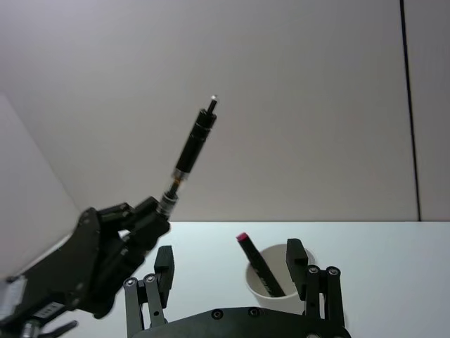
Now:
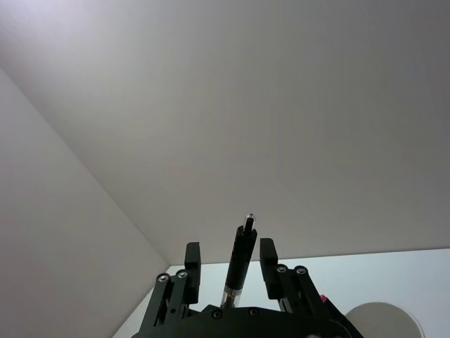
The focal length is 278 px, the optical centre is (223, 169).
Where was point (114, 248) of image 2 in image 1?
[26, 189]
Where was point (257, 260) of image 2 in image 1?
[182, 220]
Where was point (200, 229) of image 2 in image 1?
[129, 183]
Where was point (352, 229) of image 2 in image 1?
[274, 197]
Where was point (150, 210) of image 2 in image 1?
[77, 155]
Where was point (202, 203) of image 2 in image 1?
[138, 154]
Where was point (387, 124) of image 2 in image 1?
[323, 102]
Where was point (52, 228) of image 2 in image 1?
out of view
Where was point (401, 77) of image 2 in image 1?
[343, 62]
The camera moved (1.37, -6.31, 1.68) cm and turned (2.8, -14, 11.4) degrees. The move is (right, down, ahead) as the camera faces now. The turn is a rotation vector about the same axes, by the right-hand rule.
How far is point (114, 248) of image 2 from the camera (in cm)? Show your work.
Match in image 1: (26, 189)
Lens distortion: small
With the camera's turn undone = (26, 189) rotated by (-2.8, 14, -11.4) degrees = (121, 227)
Disparity in y = 227 − 248 = -21 px
Pixels from centre = 227 − 169 = 58 px
Depth = (focal length × move down − pixels from centre × move ahead) ÷ disparity = (278 × (-6.31) − 58 × 1.68) ÷ (-21) = (-1754.18 − 97.44) ÷ (-21) = -1851.62 ÷ (-21) = 88.2 cm
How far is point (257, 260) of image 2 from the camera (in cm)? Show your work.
Match in image 1: (182, 220)
Lens distortion: small
With the camera's turn undone = (182, 220) rotated by (-2.8, 14, -11.4) degrees = (262, 234)
Disparity in y = 234 − 260 = -26 px
Pixels from centre = 234 − 169 = 65 px
Depth = (focal length × move down − pixels from centre × move ahead) ÷ disparity = (278 × (-6.31) − 65 × 1.68) ÷ (-26) = (-1754.18 − 109.2) ÷ (-26) = -1863.38 ÷ (-26) = 71.7 cm
